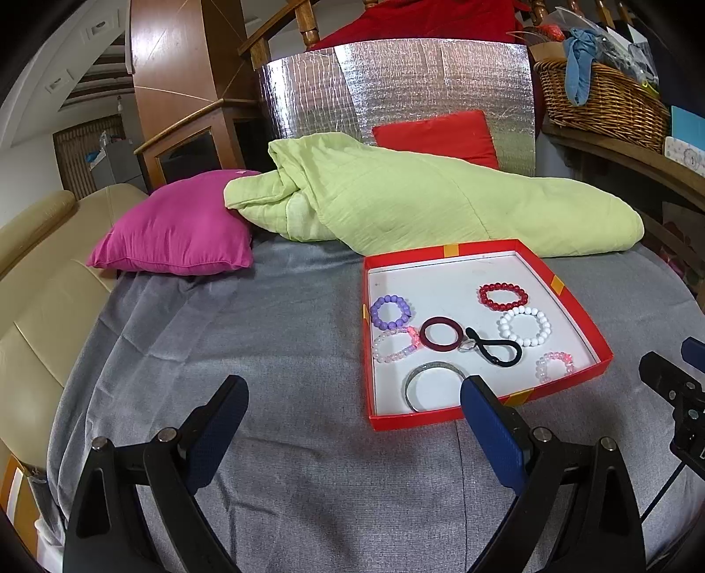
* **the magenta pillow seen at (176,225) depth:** 444 mm.
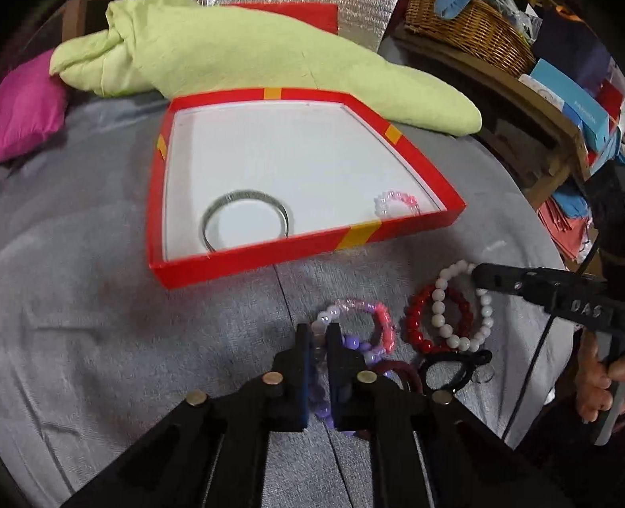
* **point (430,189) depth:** 240 mm.
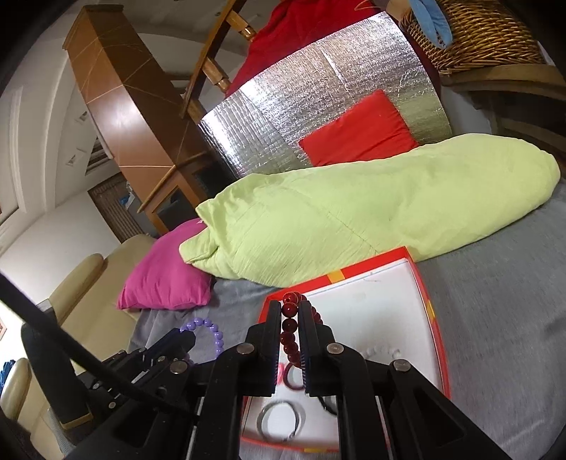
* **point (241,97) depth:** 747 mm.
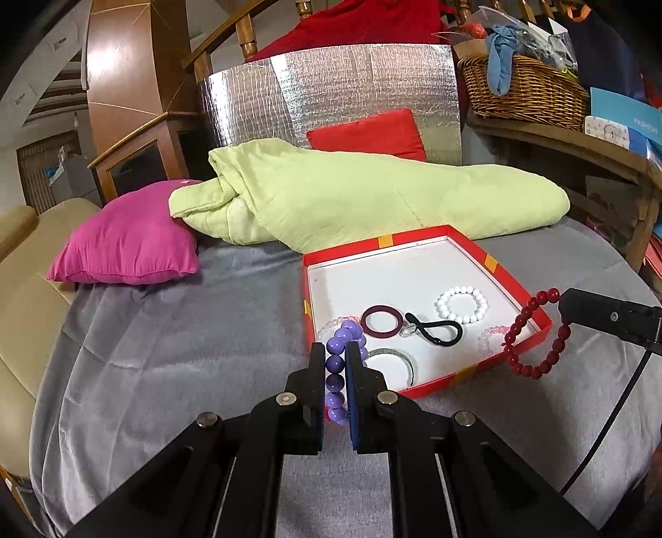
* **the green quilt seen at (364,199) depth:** 406 mm.
